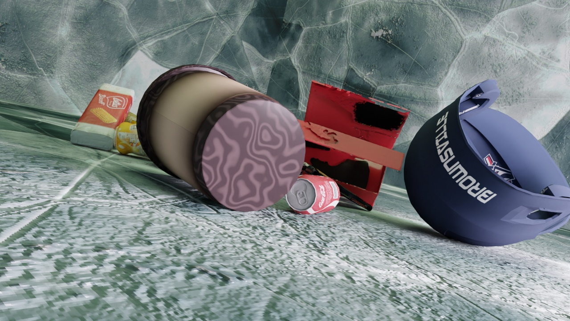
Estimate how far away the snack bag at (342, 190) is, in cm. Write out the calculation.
Edge pixels: (302, 168), (372, 206)
Physical size: about 15.2 cm
Size in pixels = sqrt((372 - 302)^2 + (206 - 168)^2) = 80 px
Focal length: about 410 px
Distance from the camera = focal length * physical size / size in pixels = 410 * 15.2 / 80 = 77.9 cm
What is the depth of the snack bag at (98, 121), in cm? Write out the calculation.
Edge pixels: (116, 85), (89, 147)
Physical size: about 14.0 cm
Size in pixels = sqrt((116 - 89)^2 + (147 - 85)^2) = 68 px
Distance from the camera = focal length * physical size / size in pixels = 410 * 14.0 / 68 = 84.4 cm
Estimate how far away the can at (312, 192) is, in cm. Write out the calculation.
Edge pixels: (285, 195), (340, 195)
Physical size: about 7.6 cm
Size in pixels = 340 - 285 = 55 px
Distance from the camera = focal length * physical size / size in pixels = 410 * 7.6 / 55 = 56.7 cm
